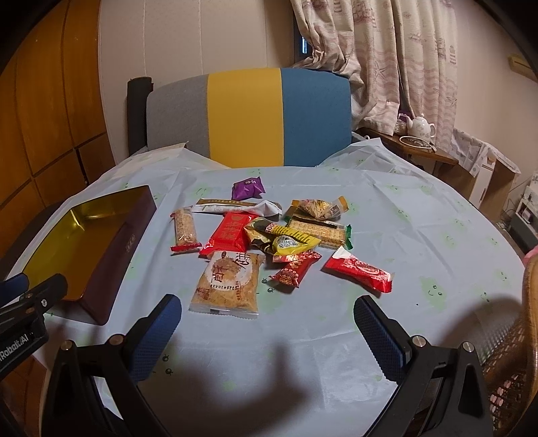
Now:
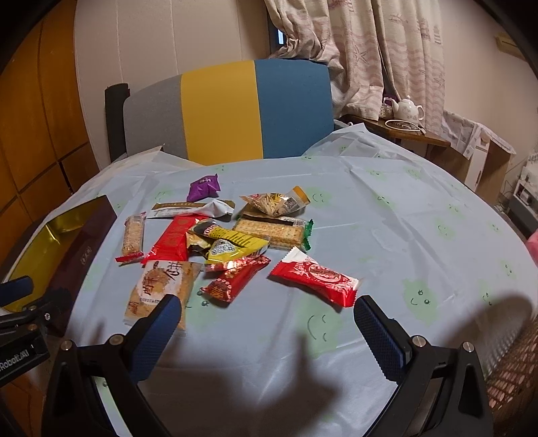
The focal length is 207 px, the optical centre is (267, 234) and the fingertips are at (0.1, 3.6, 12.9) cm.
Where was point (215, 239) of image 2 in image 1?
[278, 235]
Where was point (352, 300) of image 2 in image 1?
[389, 288]
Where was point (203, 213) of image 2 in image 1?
[254, 211]
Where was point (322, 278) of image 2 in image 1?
[367, 271]
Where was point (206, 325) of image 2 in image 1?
[274, 308]
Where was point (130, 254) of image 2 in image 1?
[186, 244]
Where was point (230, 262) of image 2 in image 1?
[294, 255]
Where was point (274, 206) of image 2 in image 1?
[320, 211]
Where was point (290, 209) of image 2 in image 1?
[333, 215]
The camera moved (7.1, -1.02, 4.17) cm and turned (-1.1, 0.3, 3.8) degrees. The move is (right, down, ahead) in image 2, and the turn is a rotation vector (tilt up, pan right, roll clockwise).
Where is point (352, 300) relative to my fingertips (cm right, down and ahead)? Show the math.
Same point in image 1: (389, 288)
Lens distortion: too large to triangulate
Estimated depth ≈ 17.5 cm
Right of the camera ≈ 8.0 cm
Down from the camera ≈ 6.2 cm
From the fingertips = (right, down, depth) - fingertips = (8.0, 6.2, 17.5) - (0.1, 3.6, 12.9) = (7.9, 2.6, 4.6) cm
Would closing now pinch that exact spot? no
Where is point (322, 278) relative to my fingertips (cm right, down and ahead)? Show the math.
Same point in image 1: (367, 271)
Lens distortion: too large to triangulate
Estimated depth ≈ 19.7 cm
Right of the camera ≈ 5.5 cm
Down from the camera ≈ 4.4 cm
From the fingertips = (right, down, depth) - fingertips = (5.5, 4.4, 19.7) - (0.1, 3.6, 12.9) = (5.4, 0.8, 6.8) cm
Would closing now pinch that exact spot? no
